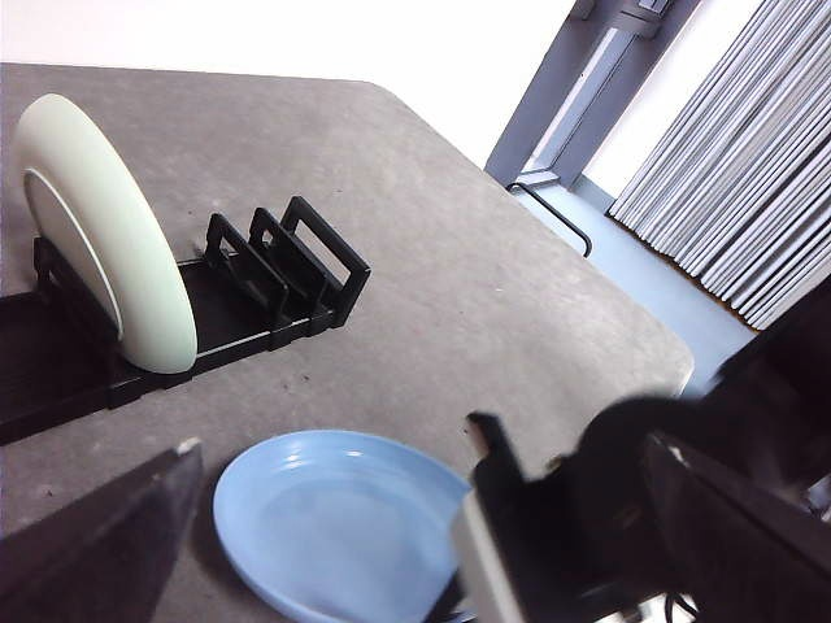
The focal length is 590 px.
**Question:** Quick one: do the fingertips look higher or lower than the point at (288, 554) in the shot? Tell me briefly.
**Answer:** In the shot, the fingertips appear higher than the point at (288, 554).

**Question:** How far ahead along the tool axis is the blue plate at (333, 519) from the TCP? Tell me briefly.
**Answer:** Still 25.5 centimeters.

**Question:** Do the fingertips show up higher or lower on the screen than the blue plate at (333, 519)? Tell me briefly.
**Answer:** The fingertips are higher in the image.

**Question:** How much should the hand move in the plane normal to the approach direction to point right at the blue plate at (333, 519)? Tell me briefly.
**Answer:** That's 7.0 centimeters to the left and 23.0 centimeters down.

